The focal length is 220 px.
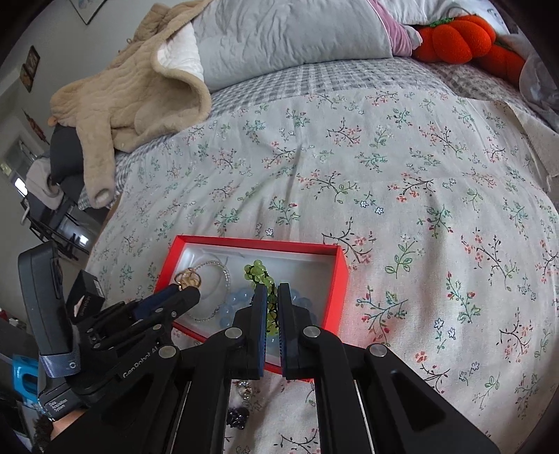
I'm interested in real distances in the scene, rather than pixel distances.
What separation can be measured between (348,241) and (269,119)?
272mm

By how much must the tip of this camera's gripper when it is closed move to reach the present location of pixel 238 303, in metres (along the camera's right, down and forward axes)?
(-0.029, 0.019, 0.040)

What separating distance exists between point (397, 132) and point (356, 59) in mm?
395

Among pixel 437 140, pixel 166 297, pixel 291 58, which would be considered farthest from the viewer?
pixel 291 58

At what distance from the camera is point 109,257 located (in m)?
0.370

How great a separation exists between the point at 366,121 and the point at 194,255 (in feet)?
1.030

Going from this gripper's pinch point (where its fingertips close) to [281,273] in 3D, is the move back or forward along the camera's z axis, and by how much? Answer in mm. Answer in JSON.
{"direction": "forward", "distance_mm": 40}

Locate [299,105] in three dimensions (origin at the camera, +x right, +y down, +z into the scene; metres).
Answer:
(0.046, -0.228, 0.327)

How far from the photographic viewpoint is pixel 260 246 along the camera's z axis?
181 millimetres

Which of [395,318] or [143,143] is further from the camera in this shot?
[143,143]

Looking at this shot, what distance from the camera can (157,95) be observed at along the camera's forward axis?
610mm

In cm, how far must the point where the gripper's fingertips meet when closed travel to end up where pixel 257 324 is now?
4.7

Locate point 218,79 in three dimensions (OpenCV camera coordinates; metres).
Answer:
(-0.178, -0.505, 0.544)

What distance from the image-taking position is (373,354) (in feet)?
0.199

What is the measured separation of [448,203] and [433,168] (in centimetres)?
7.1

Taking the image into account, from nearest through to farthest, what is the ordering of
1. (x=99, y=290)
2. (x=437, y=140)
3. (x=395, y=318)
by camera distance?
1. (x=395, y=318)
2. (x=437, y=140)
3. (x=99, y=290)

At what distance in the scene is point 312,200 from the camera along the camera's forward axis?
0.793 ft

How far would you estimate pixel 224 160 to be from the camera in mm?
393

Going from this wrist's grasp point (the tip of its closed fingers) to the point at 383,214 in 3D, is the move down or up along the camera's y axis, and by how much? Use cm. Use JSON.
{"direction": "up", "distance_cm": 5.8}

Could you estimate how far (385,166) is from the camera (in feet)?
0.792

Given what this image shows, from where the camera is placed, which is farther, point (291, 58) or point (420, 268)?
point (291, 58)

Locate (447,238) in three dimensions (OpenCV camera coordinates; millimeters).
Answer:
(167, 3, 156)

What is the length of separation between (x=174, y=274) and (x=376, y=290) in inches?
8.07

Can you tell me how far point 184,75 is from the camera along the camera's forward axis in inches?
15.24

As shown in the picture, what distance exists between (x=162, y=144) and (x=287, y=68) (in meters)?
0.427

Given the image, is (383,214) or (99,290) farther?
(99,290)

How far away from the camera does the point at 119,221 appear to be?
1.452 ft
